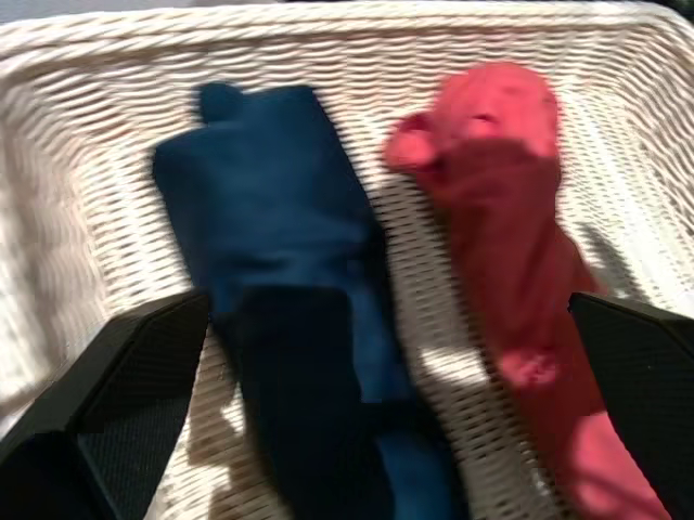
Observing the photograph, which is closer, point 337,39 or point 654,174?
point 337,39

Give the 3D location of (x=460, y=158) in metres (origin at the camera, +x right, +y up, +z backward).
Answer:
(0.063, 0.058, -0.233)

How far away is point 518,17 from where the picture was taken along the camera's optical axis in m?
0.245

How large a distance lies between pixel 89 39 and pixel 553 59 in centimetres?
26.9

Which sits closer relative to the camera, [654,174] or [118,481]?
[118,481]

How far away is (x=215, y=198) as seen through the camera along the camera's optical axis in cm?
17.3

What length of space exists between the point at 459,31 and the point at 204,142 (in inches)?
6.23

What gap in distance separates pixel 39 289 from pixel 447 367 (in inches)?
7.58

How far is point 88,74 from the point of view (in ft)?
0.593

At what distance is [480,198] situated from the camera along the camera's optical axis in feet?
0.737

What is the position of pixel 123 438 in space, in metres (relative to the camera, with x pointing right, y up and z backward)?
(-0.036, -0.028, -0.068)

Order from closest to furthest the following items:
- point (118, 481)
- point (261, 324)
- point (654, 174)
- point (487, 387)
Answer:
point (118, 481) → point (261, 324) → point (487, 387) → point (654, 174)

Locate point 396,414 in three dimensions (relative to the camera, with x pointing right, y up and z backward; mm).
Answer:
(21, -63, -176)

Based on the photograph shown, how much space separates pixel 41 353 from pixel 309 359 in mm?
96

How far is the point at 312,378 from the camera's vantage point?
0.166 metres

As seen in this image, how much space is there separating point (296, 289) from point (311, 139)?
0.226ft

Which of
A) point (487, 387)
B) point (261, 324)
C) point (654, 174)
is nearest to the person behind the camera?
point (261, 324)

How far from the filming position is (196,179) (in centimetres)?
17.5

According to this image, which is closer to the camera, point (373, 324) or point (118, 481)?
point (118, 481)

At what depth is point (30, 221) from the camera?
168mm

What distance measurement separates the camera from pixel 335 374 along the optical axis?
0.168 meters

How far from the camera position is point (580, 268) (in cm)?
22.4

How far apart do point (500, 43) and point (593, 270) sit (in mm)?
156
